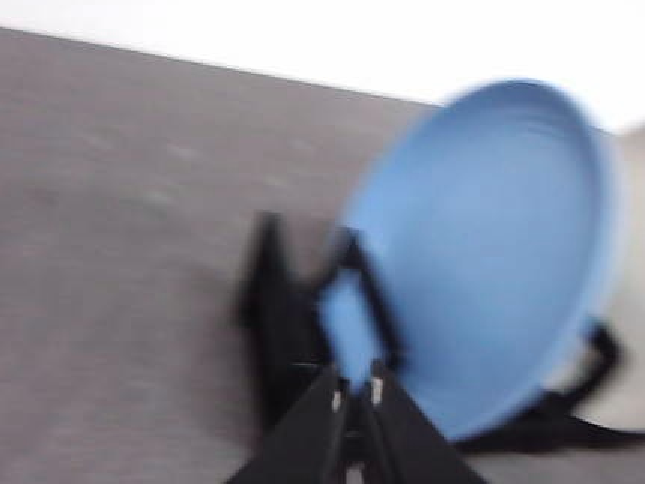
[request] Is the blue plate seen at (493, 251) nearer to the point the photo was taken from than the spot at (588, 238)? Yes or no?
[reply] no
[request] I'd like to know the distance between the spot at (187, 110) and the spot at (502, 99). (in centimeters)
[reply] approximately 33.6 centimeters
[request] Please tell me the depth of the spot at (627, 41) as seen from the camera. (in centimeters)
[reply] approximately 79.7 centimeters
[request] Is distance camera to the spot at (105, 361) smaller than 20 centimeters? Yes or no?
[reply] no
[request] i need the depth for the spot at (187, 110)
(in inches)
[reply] approximately 25.0 inches
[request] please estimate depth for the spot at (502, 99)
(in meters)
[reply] approximately 0.393 meters
